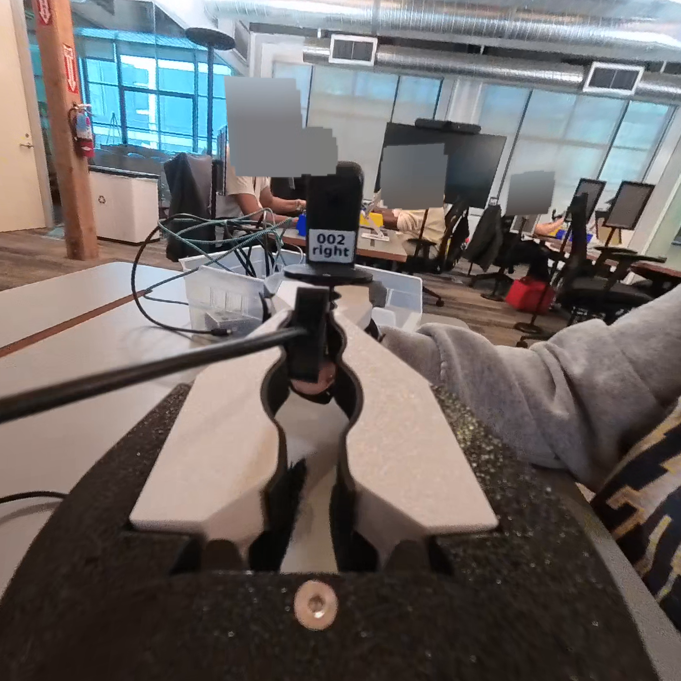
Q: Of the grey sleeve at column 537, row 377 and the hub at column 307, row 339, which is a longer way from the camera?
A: The grey sleeve.
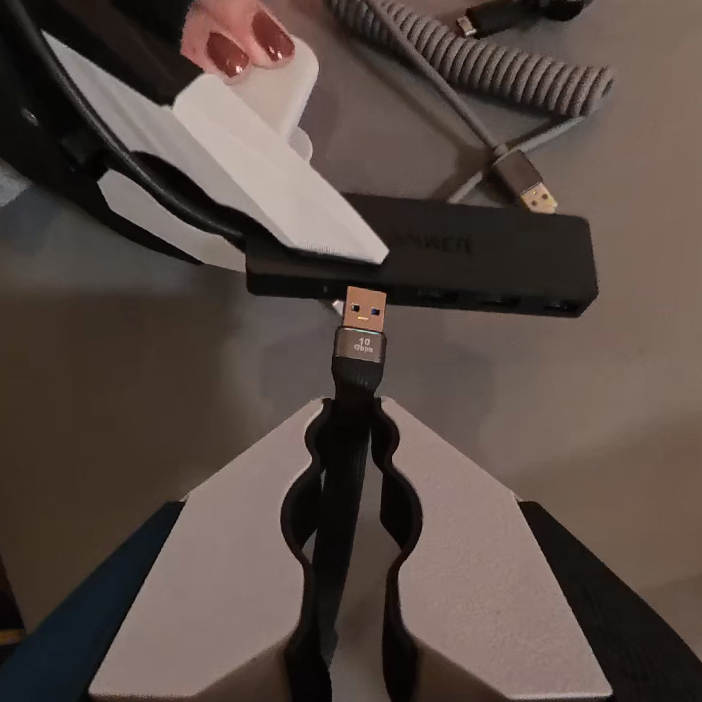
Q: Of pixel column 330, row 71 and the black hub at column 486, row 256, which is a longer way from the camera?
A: Pixel column 330, row 71.
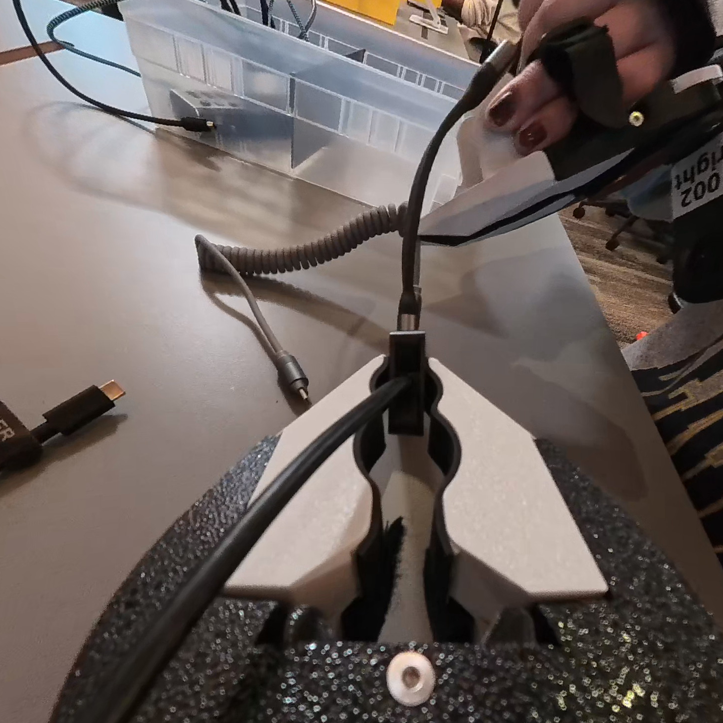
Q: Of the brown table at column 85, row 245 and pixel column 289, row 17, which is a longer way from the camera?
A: Pixel column 289, row 17.
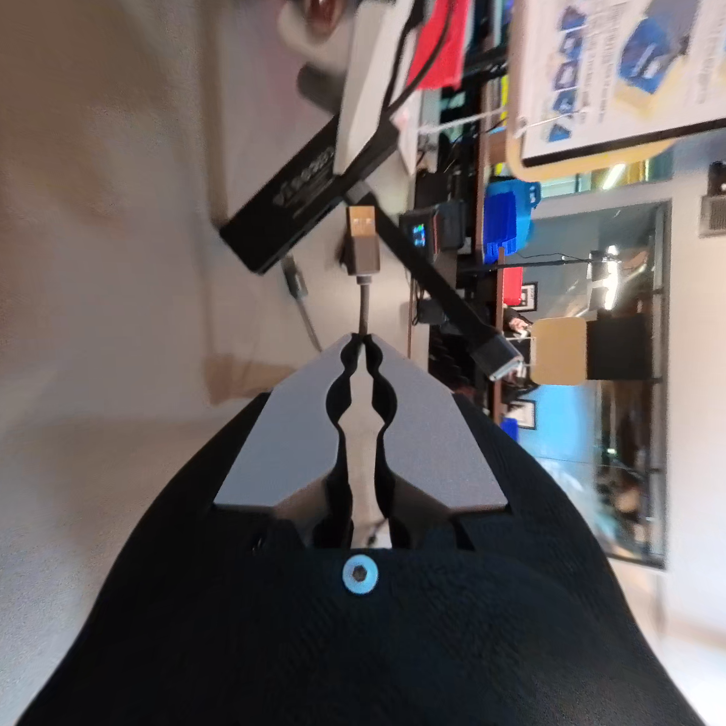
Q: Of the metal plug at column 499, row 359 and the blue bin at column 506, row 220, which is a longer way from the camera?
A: The blue bin.
